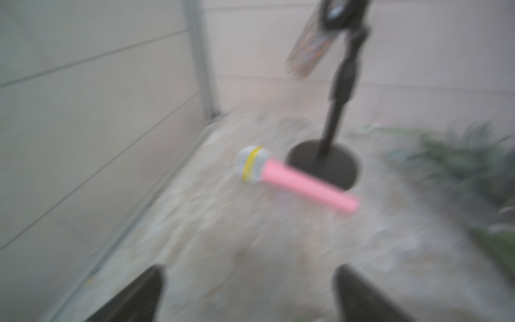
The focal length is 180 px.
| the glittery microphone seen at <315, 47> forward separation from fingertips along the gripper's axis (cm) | 20.5 |
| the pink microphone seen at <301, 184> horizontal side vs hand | right |
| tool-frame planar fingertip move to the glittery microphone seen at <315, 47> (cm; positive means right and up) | [8.2, 11.4] |
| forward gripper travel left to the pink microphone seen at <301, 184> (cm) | 14.9 |
